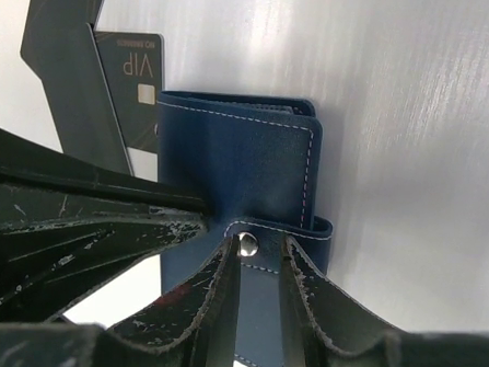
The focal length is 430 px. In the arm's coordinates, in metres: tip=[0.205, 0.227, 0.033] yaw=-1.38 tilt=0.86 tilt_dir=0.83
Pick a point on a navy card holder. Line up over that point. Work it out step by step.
Navy card holder: at (246, 151)
Where the gripper would land: (273, 238)
Error right in the image ≈ -0.012 m
Error up in the image ≈ 0.031 m
Image right, in the arm's axes = (cos(yaw), sin(yaw)) = (cos(-1.38), sin(-1.38)) = (0.190, -0.982)
Image up, in the arm's axes = (-sin(yaw), cos(yaw)) = (0.982, 0.190)
Move = error right × image right + error up × image up = -0.012 × (0.190, -0.982) + 0.031 × (0.982, 0.190) = (0.028, 0.018) m
Target = tip + move = (0.205, 0.227) + (0.028, 0.018) = (0.233, 0.245) m
Length of the move = √(0.028² + 0.018²) = 0.033 m
Lined up already (within 0.02 m)? 0.033 ≥ 0.02, so no
